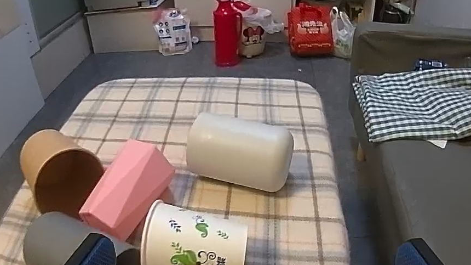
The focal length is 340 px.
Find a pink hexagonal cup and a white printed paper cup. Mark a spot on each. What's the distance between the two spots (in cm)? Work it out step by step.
Pink hexagonal cup: pixel (140, 174), depth ≈ 31.5 cm
White printed paper cup: pixel (185, 246), depth ≈ 24.8 cm
Offset in the image plane ≈ 7.7 cm
Depth offset = 31.5 - 24.8 = 6.7 cm
Total distance = sqrt(offset in the image plane^2 + depth offset^2) = sqrt(7.7^2 + 6.7^2) = 10.2 cm
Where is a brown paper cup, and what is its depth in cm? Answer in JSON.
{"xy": [61, 171], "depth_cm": 35.1}
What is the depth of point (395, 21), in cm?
200.4
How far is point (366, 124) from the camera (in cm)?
83.0
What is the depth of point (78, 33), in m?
1.777
